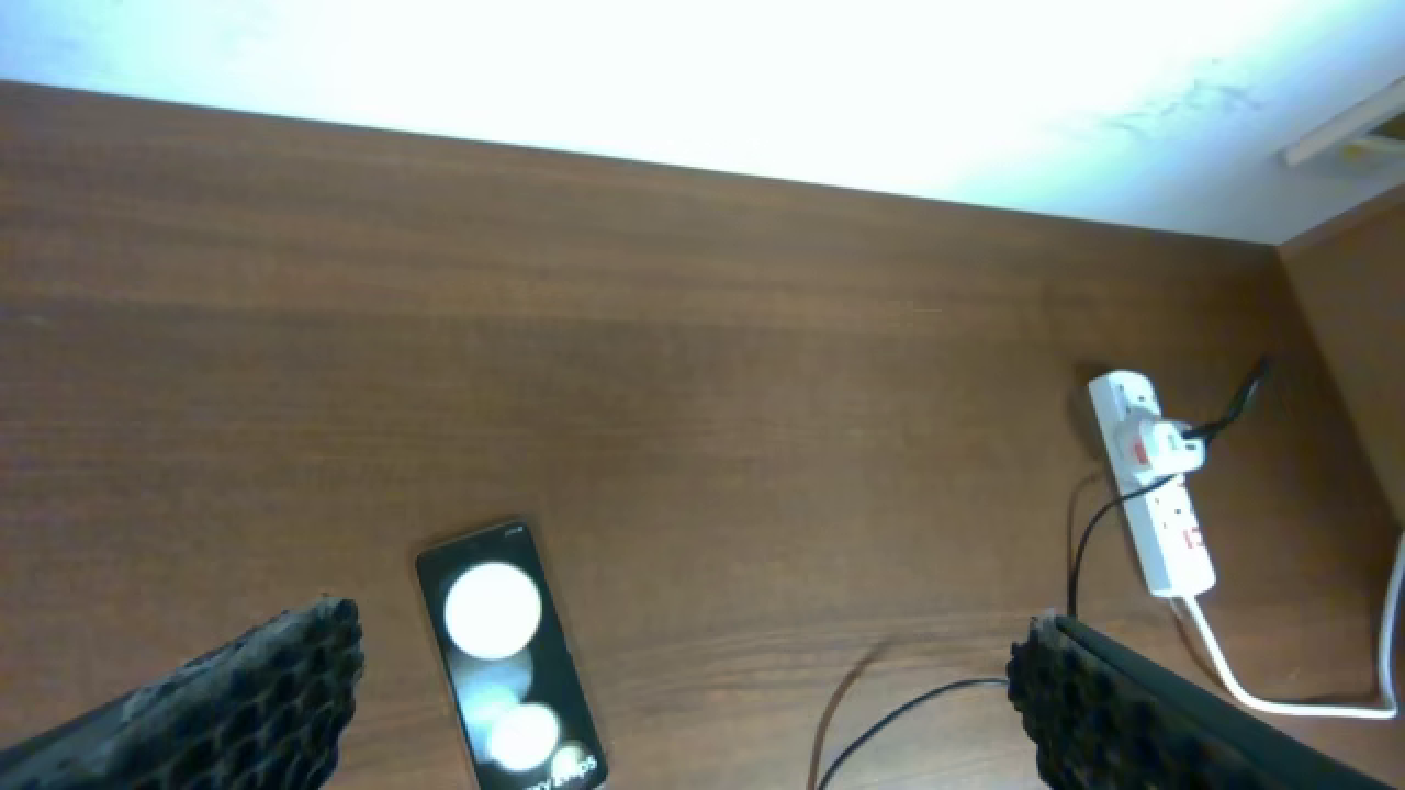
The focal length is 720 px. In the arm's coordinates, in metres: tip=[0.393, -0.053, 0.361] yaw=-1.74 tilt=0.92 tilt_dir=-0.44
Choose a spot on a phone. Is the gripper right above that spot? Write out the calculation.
Phone: pixel (510, 668)
Spot straight below the gripper: (486, 690)
Gap right in the image ≈ 0.012 m
Gap up in the image ≈ 0.012 m
Image right, in the arm's axes = (cos(yaw), sin(yaw)) = (cos(-1.74), sin(-1.74)) = (-0.168, -0.986)
Image up, in the arm's axes = (-sin(yaw), cos(yaw)) = (0.986, -0.168)
Move = gap right · image right + gap up · image up = 0.012 · (-0.168, -0.986) + 0.012 · (0.986, -0.168) = (0.010, -0.014) m
Goal = tip + move = (0.393, -0.053) + (0.010, -0.014) = (0.403, -0.067) m
Distance to move = √(0.010² + (-0.014)²) = 0.017 m
Lined up (within 0.02 m)? 0.017 < 0.02, so yes
